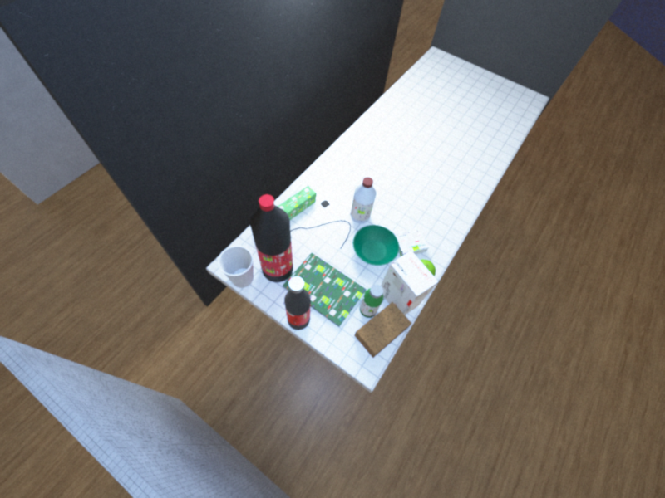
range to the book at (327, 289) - 94.3 centimetres
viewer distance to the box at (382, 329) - 86.7 centimetres
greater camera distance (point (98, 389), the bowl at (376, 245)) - The bowl at (376, 245)
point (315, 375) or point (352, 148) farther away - Point (315, 375)
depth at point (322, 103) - 140.5 centimetres
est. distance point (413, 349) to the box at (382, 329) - 71.4 centimetres
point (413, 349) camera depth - 150.4 centimetres
